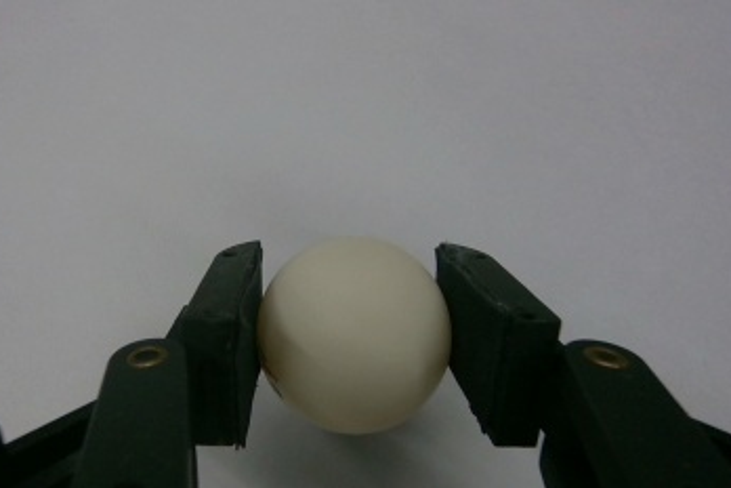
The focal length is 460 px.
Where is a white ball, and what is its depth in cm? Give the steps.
Location: (353, 341)
Edge pixels: (354, 238), (354, 432)
Size in the image = 432 - 238 = 194 px
Real size ≈ 3.3 cm
Distance from the camera = focal length · real size / size in the image = 460 · 3.3 / 194 = 7.8 cm
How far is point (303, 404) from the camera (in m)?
0.077
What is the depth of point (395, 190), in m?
0.154
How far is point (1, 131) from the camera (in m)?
0.162
